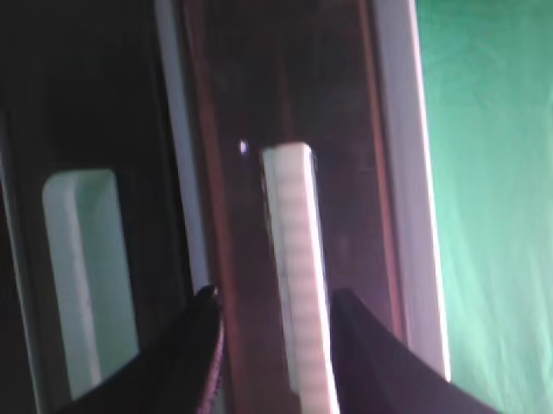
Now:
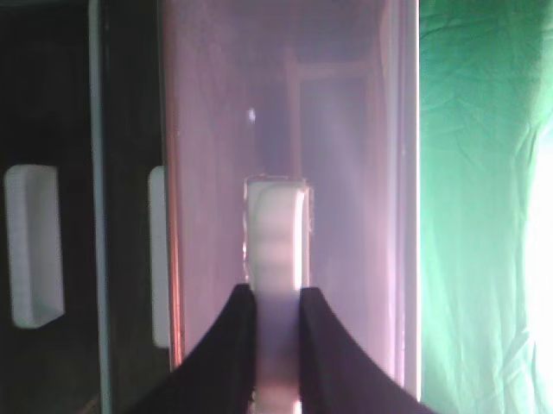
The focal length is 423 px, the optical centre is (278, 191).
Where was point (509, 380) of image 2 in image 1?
out of view
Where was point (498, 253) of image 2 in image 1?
[540, 228]
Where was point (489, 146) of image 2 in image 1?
[519, 97]
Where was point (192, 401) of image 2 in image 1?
on the gripper
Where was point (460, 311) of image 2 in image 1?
[497, 302]
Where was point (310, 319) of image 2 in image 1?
on the gripper
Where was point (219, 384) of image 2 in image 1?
on the gripper
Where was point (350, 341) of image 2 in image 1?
on the gripper
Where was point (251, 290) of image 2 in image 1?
on the gripper
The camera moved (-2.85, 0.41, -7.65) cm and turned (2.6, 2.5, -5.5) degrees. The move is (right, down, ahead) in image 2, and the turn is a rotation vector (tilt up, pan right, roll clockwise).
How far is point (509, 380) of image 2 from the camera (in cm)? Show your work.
Match in image 1: out of view, so can't triangulate
Estimated depth ≈ 44.8 cm
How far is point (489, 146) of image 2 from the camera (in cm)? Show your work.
Match in image 1: (519, 97)
Lens distortion: small
With the camera's turn undone = (519, 97) rotated by (-2.6, -2.5, 5.5) degrees = (500, 141)
Shift in x = 500 - 489 = 11 px
Pixels from centre = 500 - 278 = 222 px
Depth = (focal length * move right - pixels from centre * move ahead) / shift = (423 * (-2.85) - 222 * (-7.65)) / 11 = (-1205.55 - (-1698.3)) / 11 = 492.75 / 11 = 44.8 cm
